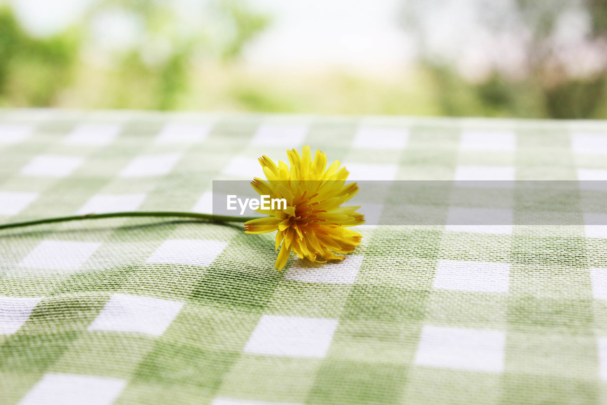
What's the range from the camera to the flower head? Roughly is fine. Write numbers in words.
Two hundred ten millimetres

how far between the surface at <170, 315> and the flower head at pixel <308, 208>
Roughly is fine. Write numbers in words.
Forty-five millimetres

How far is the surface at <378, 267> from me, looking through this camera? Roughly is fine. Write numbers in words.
Two hundred seventeen millimetres

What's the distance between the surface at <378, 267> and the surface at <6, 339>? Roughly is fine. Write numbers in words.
Ninety-eight millimetres

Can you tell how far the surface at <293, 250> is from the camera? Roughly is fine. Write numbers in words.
Two hundred twelve millimetres

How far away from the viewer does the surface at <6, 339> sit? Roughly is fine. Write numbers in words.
Two hundred two millimetres

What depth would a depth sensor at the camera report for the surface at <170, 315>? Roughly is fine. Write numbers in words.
Two hundred four millimetres

